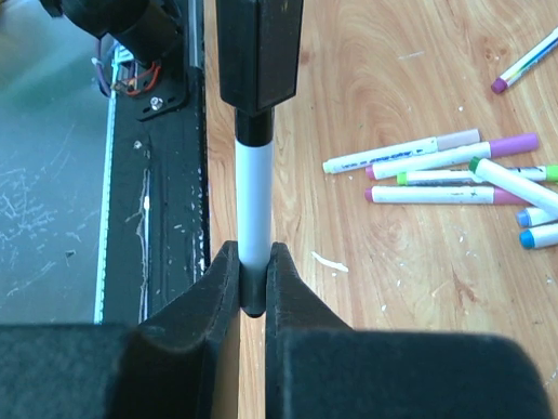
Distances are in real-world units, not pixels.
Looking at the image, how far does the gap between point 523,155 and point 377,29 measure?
17.8 cm

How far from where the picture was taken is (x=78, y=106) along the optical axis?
54.5 centimetres

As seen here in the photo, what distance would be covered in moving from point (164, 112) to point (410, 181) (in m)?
0.28

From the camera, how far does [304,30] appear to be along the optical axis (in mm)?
429

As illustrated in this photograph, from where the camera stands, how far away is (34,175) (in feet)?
1.76

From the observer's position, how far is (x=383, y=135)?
355mm

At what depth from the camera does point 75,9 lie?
38.3 centimetres

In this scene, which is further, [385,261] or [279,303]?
[385,261]

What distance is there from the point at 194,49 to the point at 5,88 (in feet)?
1.19

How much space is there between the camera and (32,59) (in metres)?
0.64

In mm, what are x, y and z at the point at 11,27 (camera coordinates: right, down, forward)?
(-461, -313, 705)

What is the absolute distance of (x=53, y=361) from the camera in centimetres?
3.2

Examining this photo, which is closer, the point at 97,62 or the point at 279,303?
the point at 279,303

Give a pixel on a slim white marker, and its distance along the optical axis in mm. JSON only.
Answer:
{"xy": [255, 201], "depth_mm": 107}

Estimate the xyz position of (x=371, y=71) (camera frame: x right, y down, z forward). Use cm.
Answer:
(8.4, -12.5, 38.0)

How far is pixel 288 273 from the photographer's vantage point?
0.11 metres

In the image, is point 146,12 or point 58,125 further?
point 58,125

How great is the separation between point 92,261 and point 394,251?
310 millimetres
